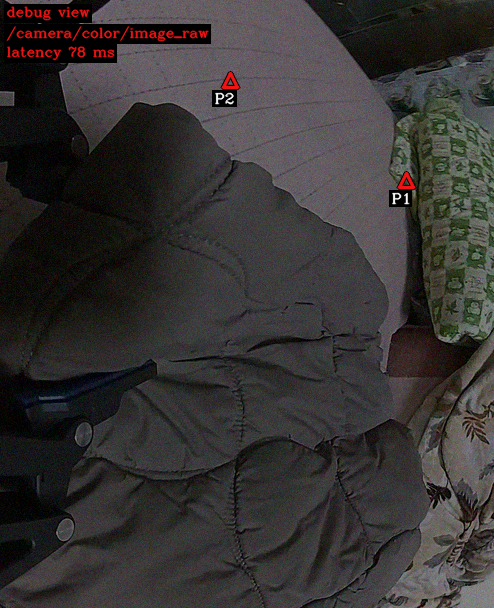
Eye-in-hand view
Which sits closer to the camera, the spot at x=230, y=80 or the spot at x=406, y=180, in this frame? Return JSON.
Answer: {"result": "spot at x=230, y=80"}
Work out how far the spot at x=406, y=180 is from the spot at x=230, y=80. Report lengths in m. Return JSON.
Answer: {"result_m": 0.466}
